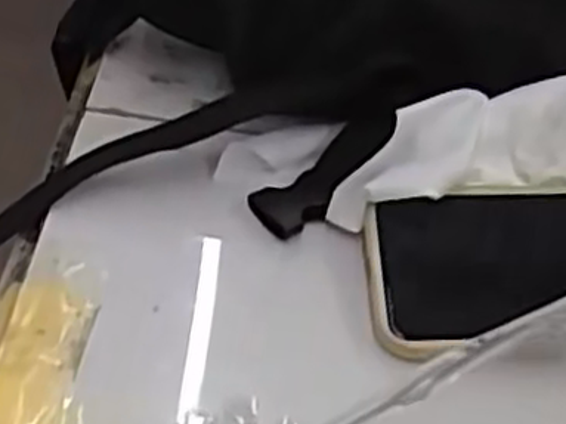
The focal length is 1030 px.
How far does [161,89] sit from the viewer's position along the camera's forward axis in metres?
0.505

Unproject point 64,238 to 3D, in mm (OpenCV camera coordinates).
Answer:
(-93, 11, 434)

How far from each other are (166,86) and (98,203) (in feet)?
0.269

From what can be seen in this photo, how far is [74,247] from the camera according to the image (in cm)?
43.2

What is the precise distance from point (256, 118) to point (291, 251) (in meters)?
0.067

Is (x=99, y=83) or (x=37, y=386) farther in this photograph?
(x=99, y=83)

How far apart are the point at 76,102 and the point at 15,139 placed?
2.939ft

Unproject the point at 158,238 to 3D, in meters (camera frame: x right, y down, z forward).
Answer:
(-0.053, 0.011, 0.438)

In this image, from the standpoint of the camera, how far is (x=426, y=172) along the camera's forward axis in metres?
0.441

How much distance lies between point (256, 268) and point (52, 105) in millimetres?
938

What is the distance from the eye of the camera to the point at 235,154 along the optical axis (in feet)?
1.566

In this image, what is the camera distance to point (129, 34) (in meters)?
0.523

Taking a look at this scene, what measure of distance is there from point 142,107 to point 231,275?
0.340 feet

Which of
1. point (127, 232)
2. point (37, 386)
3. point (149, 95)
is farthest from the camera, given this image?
point (149, 95)

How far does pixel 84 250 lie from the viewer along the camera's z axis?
0.432 m

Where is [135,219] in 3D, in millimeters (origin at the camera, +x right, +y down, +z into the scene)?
(-65, 3, 451)

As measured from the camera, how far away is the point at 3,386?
37.6 centimetres

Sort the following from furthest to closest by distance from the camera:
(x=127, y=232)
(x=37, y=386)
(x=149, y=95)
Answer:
(x=149, y=95), (x=127, y=232), (x=37, y=386)

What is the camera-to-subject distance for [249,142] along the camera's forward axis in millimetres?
478

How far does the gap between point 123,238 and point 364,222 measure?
10.5cm

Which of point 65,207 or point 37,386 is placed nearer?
point 37,386

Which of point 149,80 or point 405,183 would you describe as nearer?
point 405,183

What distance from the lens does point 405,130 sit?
1.464 feet
